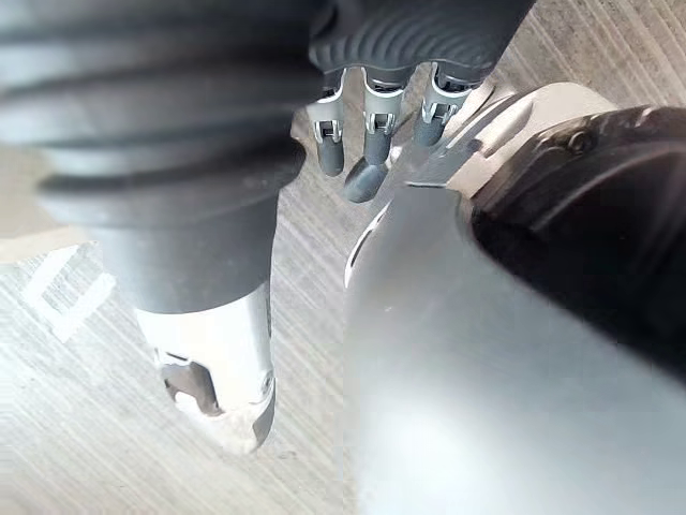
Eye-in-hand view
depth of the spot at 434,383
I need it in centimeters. 9.5 centimeters.
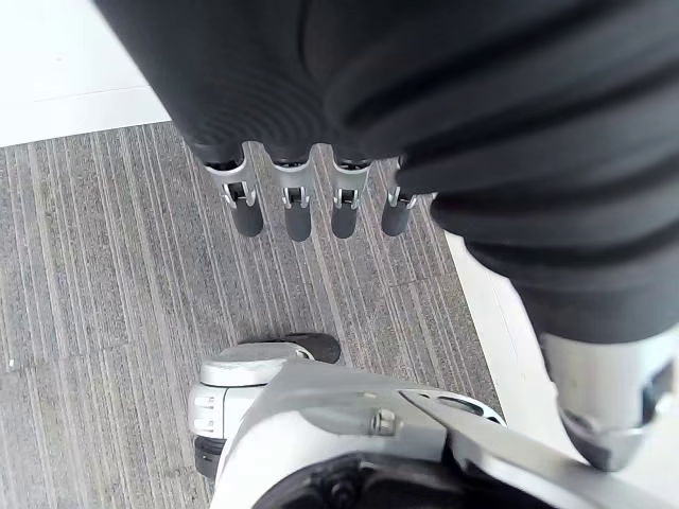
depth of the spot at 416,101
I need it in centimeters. 6.1 centimeters.
